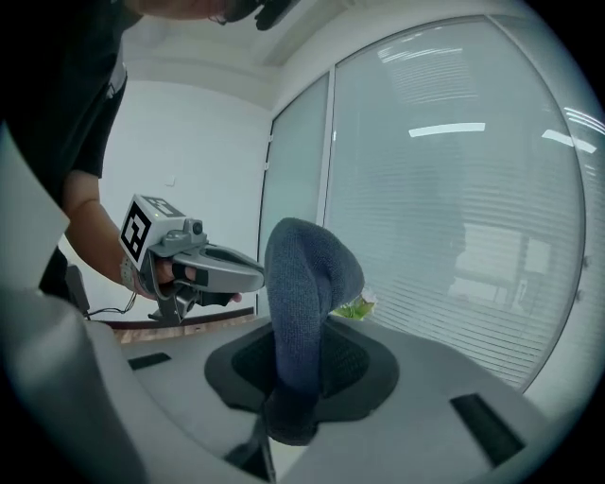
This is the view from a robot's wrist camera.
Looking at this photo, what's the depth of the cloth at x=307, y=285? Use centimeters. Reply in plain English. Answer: The cloth at x=307, y=285 sits about 8.2 cm away.
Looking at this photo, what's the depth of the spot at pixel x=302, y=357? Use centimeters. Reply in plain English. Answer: The spot at pixel x=302, y=357 sits about 6.9 cm away.
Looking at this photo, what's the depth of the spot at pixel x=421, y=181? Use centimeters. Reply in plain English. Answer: The spot at pixel x=421, y=181 sits about 39.5 cm away.
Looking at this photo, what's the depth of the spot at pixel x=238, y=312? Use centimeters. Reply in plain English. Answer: The spot at pixel x=238, y=312 sits about 155.5 cm away.
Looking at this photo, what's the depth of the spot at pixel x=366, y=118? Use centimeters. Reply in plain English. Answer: The spot at pixel x=366, y=118 sits about 53.3 cm away.
